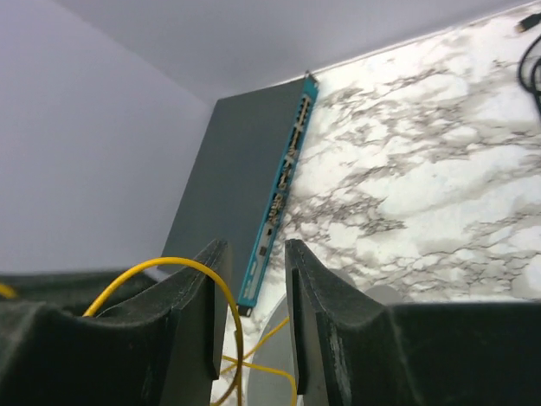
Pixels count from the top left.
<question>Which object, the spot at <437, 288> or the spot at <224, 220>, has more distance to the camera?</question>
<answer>The spot at <224, 220>.</answer>
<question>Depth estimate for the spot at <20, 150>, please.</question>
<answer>64.9 centimeters.</answer>
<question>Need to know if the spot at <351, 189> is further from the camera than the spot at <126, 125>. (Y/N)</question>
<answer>N.</answer>
